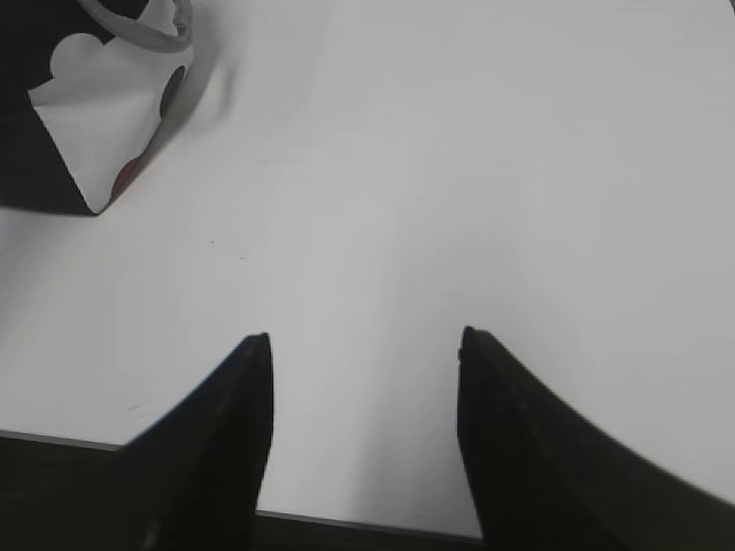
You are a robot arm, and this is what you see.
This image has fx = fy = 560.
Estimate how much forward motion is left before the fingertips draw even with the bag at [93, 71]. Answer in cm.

~31.7 centimeters

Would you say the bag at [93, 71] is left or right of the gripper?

left

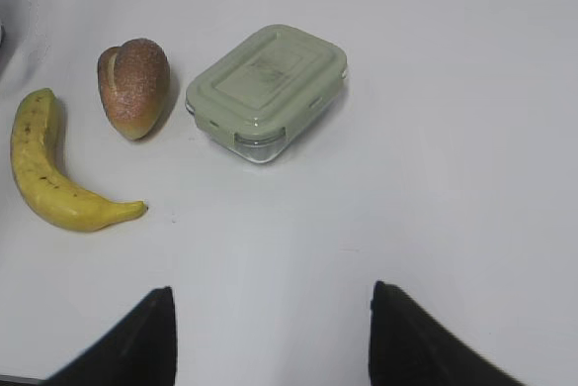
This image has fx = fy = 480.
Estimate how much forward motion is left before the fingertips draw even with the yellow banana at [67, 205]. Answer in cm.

~26.7 centimeters

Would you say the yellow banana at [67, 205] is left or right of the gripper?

left

